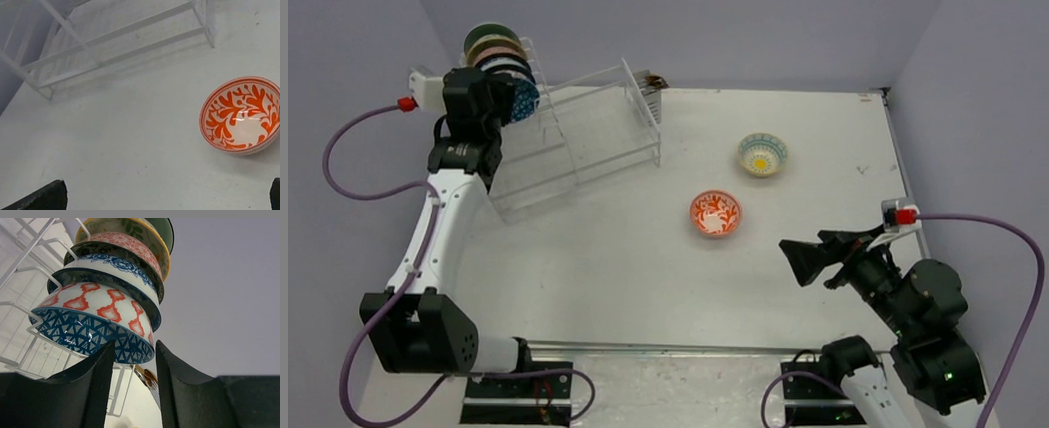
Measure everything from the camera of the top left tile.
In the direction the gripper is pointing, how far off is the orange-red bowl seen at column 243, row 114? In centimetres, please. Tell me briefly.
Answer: 25.2 cm in the pointing direction.
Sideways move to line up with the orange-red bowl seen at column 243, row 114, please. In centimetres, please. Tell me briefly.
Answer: Close to 10.2 cm to the right.
